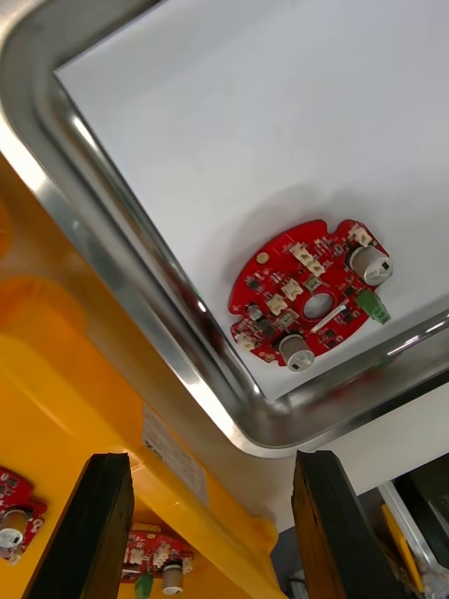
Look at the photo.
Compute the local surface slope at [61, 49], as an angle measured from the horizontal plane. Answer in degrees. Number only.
39

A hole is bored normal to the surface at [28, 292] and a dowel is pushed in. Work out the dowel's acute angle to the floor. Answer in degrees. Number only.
6

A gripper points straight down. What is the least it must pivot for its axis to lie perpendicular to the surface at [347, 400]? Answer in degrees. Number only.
75

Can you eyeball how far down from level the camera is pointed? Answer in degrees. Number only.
63

